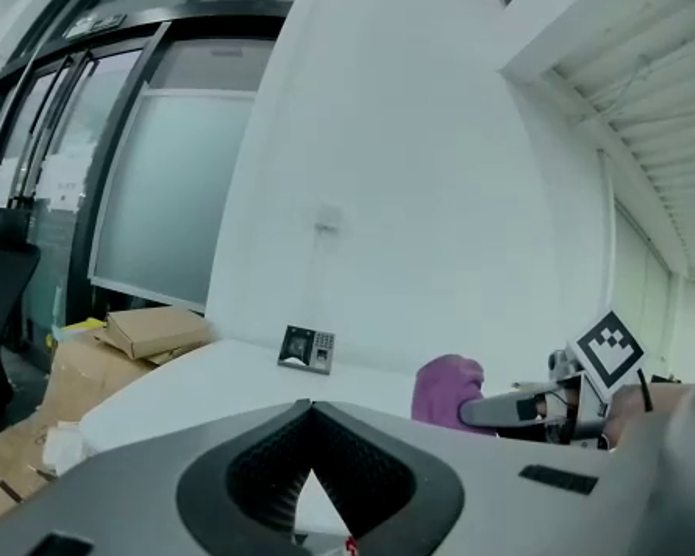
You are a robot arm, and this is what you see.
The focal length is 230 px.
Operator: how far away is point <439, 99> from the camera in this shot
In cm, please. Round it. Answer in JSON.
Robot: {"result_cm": 96}
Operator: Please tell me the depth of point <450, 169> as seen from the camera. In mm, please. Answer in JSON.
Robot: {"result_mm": 961}
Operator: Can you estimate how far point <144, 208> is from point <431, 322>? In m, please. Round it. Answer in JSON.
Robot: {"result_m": 1.55}
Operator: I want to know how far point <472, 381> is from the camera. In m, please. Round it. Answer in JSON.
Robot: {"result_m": 0.24}
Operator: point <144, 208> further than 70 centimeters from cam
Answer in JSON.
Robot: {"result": true}
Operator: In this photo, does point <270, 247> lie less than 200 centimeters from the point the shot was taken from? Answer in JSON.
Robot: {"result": true}
